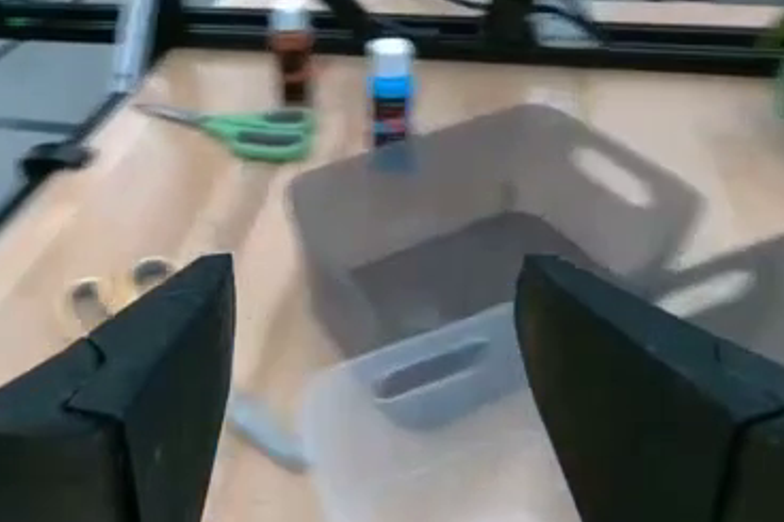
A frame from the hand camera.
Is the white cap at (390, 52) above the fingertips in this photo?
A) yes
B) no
A

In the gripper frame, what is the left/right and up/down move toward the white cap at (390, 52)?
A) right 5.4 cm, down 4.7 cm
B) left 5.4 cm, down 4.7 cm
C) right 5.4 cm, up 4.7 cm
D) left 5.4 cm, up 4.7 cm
A

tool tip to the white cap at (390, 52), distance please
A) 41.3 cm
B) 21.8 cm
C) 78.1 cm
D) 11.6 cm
A

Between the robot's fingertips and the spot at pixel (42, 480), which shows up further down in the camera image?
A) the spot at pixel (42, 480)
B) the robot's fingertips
A

